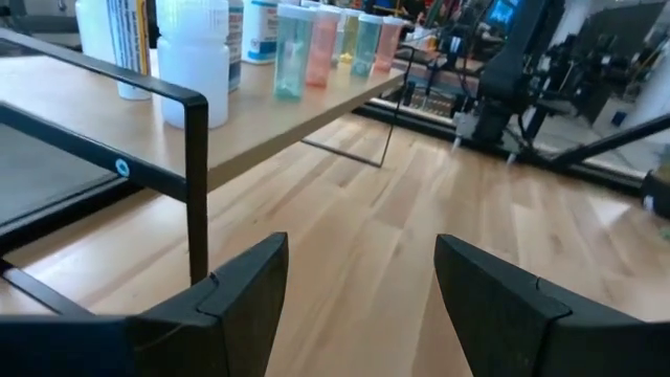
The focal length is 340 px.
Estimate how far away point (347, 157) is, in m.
0.542
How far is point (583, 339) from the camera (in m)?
0.051
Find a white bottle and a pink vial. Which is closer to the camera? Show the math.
White bottle: pixel (194, 53), depth ≈ 15.6 cm
Pink vial: pixel (325, 31), depth ≈ 27.6 cm
Depths: 15.6 < 27.6
Answer: white bottle
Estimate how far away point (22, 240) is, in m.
0.280
